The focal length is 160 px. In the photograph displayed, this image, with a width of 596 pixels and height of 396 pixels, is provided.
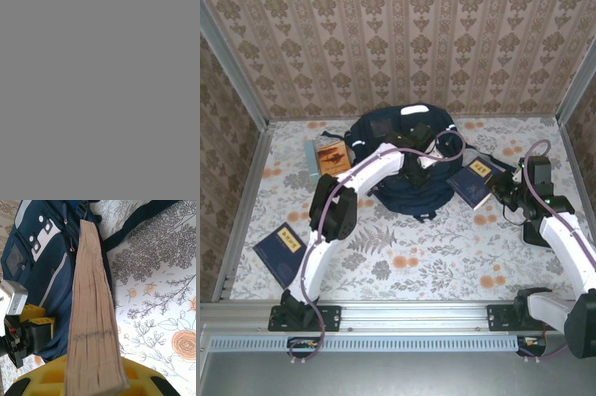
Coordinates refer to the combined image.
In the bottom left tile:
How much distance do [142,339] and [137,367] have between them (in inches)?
7.54

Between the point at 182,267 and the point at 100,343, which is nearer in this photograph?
the point at 100,343

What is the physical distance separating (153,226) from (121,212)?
7.0cm

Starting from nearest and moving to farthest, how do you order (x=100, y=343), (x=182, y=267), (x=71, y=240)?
(x=100, y=343) < (x=182, y=267) < (x=71, y=240)

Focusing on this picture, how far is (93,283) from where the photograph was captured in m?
0.082

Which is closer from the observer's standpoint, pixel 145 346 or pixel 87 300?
pixel 87 300

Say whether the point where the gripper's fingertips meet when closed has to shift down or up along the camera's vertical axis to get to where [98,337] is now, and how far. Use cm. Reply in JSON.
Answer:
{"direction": "up", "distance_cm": 1.9}

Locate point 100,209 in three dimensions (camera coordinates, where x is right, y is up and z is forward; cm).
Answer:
(0.4, 17.0, 30.7)

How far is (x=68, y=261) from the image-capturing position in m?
0.266

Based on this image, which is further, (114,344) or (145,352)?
(145,352)

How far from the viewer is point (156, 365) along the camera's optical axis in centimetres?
23.7

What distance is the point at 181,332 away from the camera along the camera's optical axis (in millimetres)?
217

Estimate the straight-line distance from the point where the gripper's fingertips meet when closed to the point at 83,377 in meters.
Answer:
0.040

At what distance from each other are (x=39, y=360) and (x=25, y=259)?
0.954 ft

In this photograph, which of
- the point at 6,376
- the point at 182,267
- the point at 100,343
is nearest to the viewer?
the point at 100,343

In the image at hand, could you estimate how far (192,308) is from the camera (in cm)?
20.9

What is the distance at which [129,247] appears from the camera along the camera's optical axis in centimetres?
26.8

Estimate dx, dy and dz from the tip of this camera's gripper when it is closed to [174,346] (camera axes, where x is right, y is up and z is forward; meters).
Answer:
(0.108, -0.031, 0.129)

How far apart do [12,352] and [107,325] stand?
21.9 cm

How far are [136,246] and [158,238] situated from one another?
0.036 metres

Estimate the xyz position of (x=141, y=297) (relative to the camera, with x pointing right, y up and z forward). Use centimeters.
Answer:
(6.8, 0.0, 25.4)

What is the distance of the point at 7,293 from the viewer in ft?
0.701

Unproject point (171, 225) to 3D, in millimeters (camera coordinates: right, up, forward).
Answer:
(102, 100, 226)

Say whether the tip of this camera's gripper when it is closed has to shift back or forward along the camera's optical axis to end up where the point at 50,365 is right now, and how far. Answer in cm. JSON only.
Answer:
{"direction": "back", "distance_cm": 2.1}

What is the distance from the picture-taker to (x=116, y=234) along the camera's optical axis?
0.932 ft

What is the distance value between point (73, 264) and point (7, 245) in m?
0.347

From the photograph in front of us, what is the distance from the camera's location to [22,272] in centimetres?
42.0
